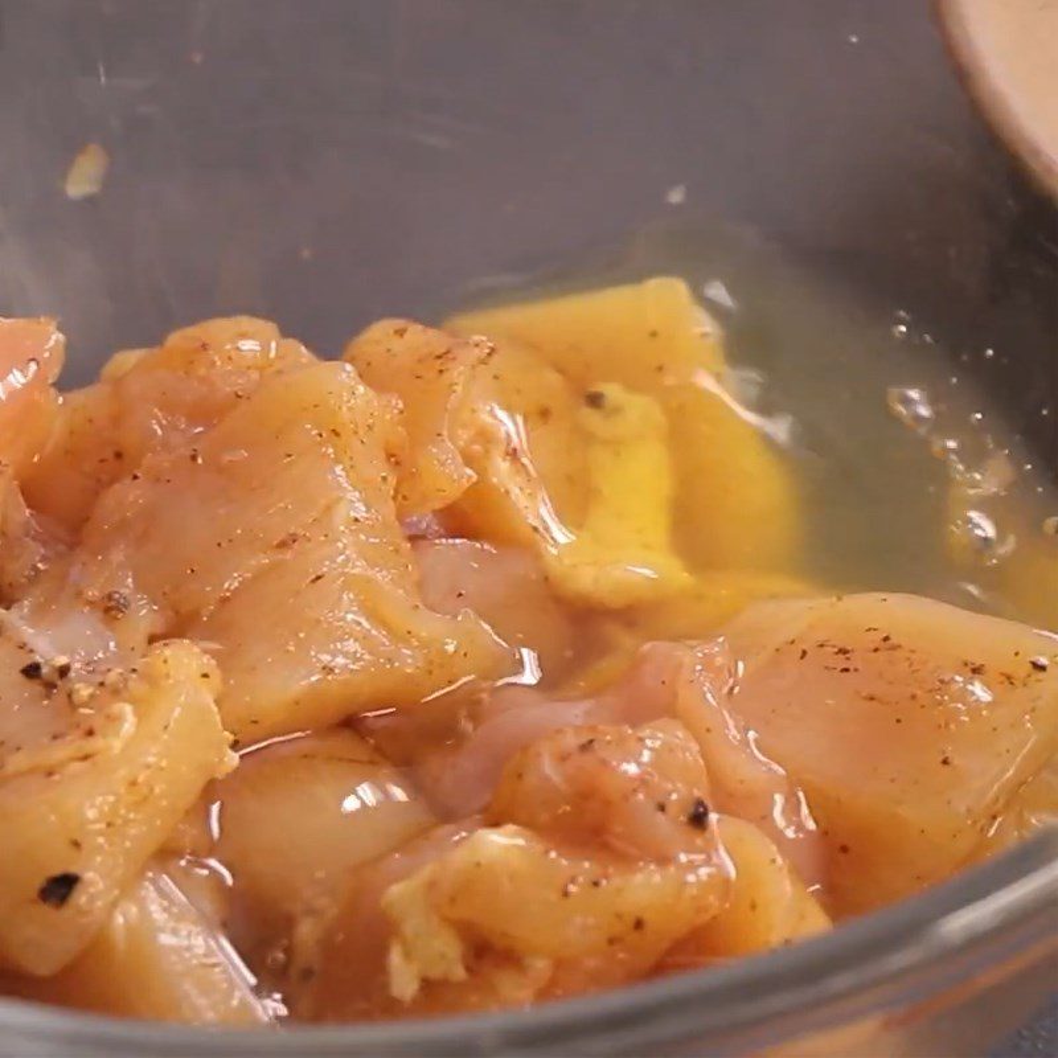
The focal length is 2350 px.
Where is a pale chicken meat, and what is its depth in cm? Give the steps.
Pixel: (286, 554)
Edges: (179, 447), (421, 697)
Apparent size = √((421 - 179)² + (697 - 447)²) = 348 px
True size ≈ 3.7 cm
Distance = focal length · true size / apparent size = 2350 · 3.7 / 348 = 25.0 cm
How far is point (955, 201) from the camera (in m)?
0.317
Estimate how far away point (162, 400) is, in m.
0.269
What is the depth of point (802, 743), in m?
0.241
